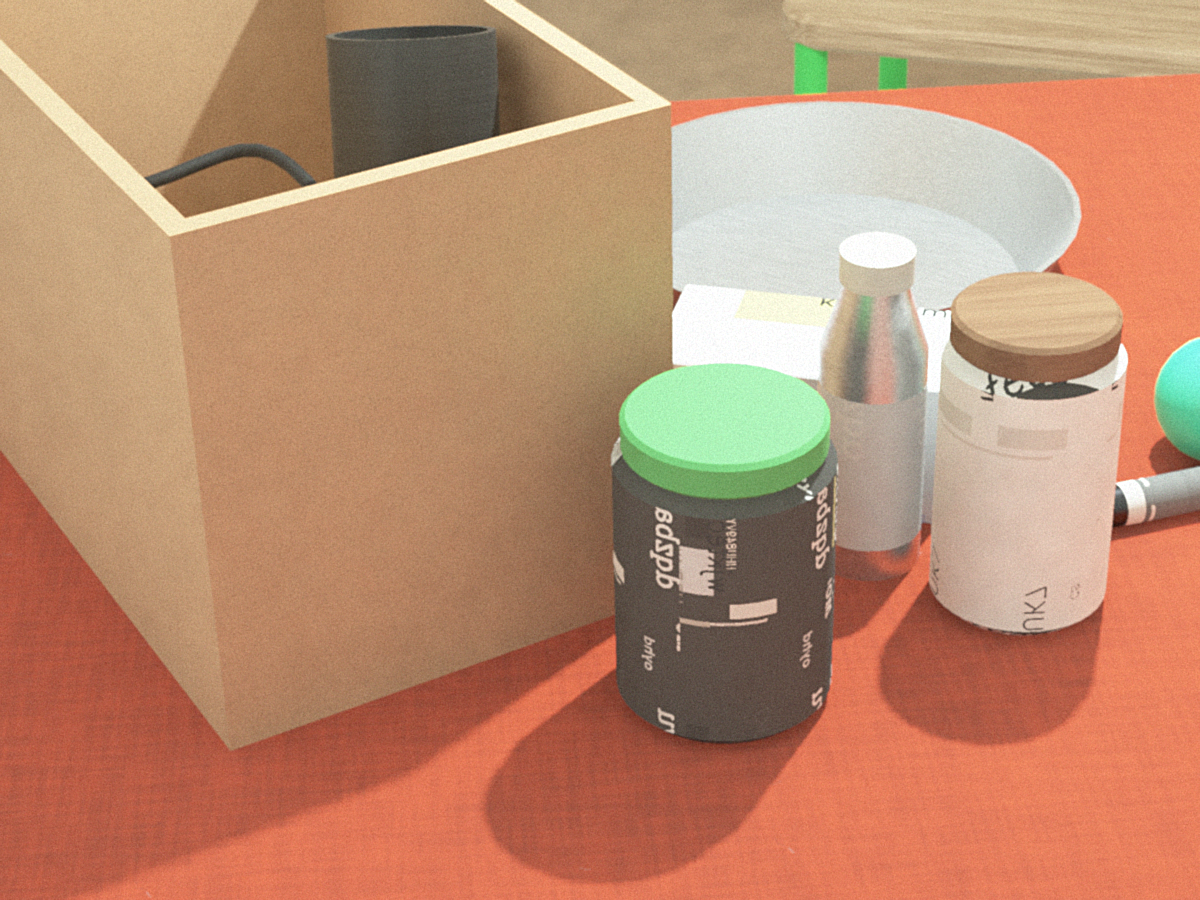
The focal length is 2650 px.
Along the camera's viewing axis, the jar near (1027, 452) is one hundred two centimetres out.
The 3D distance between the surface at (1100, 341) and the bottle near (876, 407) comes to ten centimetres.
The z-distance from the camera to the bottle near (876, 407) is one hundred six centimetres.
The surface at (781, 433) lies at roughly ninety-six centimetres from the camera.
